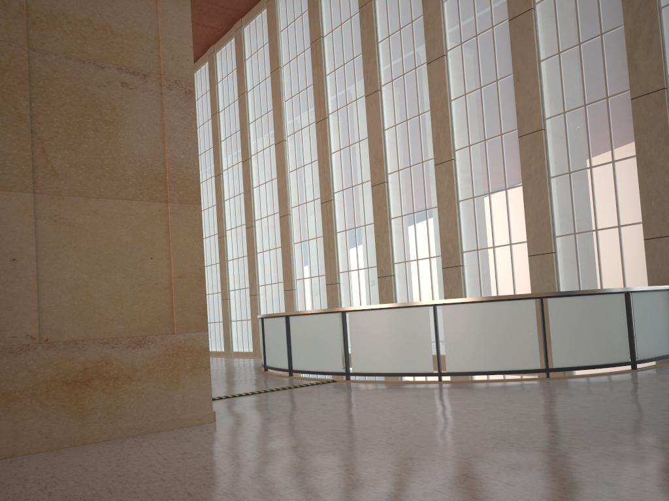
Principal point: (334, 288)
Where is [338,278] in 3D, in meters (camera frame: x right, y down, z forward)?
(0.18, -0.42, 24.01)

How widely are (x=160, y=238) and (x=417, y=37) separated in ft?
48.8

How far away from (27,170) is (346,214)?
1643cm

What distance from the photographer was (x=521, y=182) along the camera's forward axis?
17021mm

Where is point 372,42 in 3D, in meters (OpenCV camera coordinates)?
(1.45, -9.31, 21.87)

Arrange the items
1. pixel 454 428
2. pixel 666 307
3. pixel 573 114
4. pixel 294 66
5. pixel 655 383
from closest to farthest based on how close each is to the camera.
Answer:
pixel 454 428, pixel 655 383, pixel 666 307, pixel 573 114, pixel 294 66

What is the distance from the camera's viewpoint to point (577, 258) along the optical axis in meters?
15.6

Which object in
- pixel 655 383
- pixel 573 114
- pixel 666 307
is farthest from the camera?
pixel 573 114

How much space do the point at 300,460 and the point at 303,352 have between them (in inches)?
344

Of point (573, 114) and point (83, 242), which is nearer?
point (83, 242)

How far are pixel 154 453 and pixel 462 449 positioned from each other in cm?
375

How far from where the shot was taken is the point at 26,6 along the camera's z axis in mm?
8107

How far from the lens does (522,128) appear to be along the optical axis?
1677 centimetres

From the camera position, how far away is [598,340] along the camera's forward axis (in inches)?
471

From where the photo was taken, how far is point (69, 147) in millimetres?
8305

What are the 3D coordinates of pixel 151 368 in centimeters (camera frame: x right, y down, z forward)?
(-277, 122, 873)

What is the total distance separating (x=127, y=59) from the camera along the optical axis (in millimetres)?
8922

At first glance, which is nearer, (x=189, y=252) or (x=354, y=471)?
(x=354, y=471)

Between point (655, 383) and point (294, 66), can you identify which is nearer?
point (655, 383)

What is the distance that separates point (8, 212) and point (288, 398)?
234 inches

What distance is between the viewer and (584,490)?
470 cm

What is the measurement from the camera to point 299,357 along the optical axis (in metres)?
15.3

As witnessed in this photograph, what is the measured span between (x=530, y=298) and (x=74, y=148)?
8859mm
